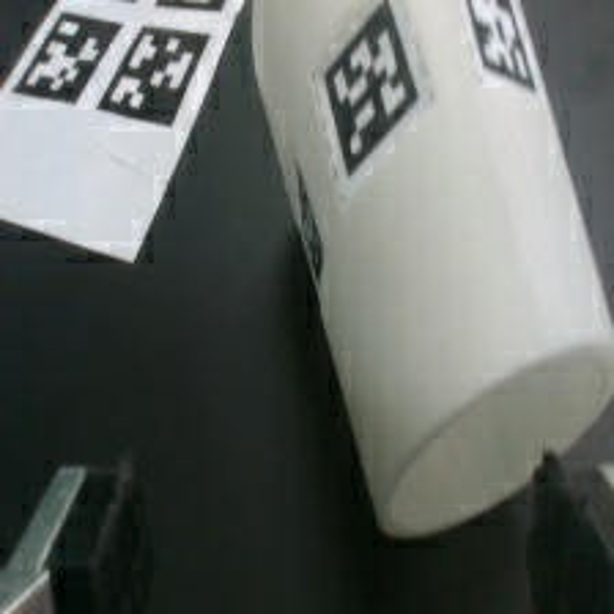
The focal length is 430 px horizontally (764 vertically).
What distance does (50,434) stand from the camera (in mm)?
163

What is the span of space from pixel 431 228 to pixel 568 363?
3.1cm

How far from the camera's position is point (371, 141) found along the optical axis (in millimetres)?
107

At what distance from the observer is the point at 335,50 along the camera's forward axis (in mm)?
117

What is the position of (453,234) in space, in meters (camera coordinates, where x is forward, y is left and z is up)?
(0.094, -0.031, 0.008)

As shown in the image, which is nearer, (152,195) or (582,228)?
(582,228)

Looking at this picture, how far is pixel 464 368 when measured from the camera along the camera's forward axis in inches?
3.41

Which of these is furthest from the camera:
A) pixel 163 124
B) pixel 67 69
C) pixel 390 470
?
pixel 67 69

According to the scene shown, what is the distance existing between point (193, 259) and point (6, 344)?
8.0 centimetres

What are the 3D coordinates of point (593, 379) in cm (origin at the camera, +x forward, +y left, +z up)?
(10.0, -6.5, -1.0)

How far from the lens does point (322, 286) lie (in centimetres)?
12.2

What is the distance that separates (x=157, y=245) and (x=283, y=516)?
0.10 m

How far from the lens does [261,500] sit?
144 mm

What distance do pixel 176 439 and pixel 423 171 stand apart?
4.08 inches

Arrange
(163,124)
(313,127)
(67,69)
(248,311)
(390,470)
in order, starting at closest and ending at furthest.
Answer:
(390,470), (313,127), (248,311), (163,124), (67,69)

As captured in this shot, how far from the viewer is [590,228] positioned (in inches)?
6.73

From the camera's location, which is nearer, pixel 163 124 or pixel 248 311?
pixel 248 311

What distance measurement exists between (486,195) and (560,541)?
1.62 inches

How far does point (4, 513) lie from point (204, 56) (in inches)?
6.37

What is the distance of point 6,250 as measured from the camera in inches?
8.09

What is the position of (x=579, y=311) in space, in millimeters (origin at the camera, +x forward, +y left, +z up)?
(88, -55, -1)

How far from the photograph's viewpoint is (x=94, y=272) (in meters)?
0.19

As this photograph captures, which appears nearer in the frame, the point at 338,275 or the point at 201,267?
the point at 338,275
